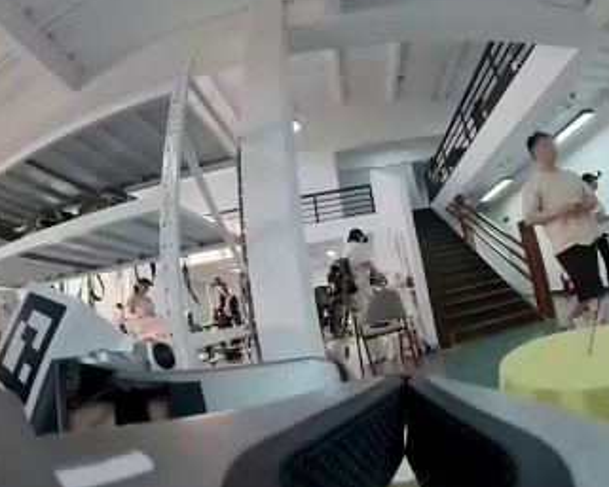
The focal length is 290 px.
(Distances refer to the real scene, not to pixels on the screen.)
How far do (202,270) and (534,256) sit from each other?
7101mm

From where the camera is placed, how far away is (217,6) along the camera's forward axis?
1.539 metres

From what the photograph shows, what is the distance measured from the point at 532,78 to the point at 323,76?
547.3 centimetres

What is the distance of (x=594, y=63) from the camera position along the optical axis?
1.522 meters

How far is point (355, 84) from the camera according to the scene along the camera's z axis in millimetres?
6760

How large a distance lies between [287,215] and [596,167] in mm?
3930

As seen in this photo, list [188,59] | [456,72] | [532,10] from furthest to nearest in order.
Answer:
[456,72] > [532,10] > [188,59]

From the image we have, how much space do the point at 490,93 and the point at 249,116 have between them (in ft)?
11.473

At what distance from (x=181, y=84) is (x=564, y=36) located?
2409 millimetres

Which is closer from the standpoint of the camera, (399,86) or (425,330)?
(425,330)

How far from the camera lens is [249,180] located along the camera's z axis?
128.3cm

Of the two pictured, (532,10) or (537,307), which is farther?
(537,307)

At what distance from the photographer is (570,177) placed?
4.400ft

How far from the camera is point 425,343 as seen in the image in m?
2.819

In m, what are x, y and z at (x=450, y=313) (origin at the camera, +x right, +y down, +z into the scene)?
(1.713, 0.885, 3.089)

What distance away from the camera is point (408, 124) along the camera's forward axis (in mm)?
7051

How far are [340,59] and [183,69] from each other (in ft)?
20.572

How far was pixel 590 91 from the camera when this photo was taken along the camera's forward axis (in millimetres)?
1921

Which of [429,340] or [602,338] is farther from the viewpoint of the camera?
[429,340]

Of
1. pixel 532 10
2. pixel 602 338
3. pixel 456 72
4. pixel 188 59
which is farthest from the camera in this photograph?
pixel 456 72

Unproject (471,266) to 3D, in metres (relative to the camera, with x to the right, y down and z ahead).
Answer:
(2.464, 0.366, 3.775)

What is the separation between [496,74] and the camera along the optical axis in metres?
2.740

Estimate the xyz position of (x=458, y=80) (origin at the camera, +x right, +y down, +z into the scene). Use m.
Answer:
(3.673, -4.336, 6.007)
